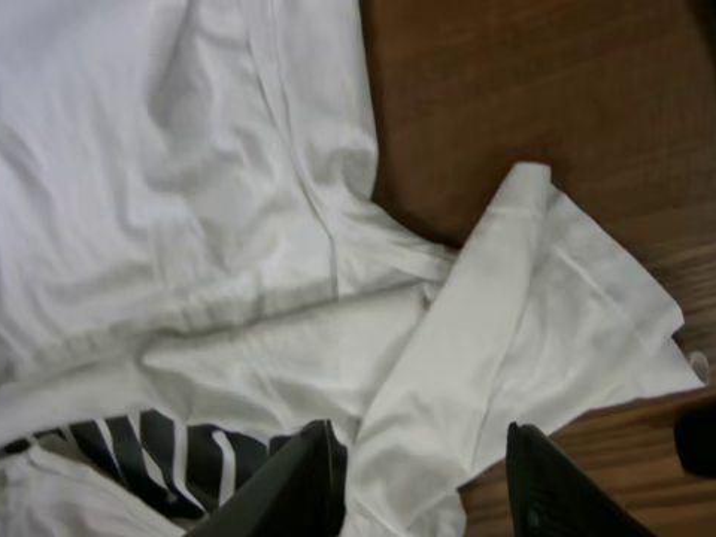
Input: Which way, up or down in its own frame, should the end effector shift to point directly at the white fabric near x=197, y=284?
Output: down
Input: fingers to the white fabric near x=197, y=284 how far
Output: 0.205 meters
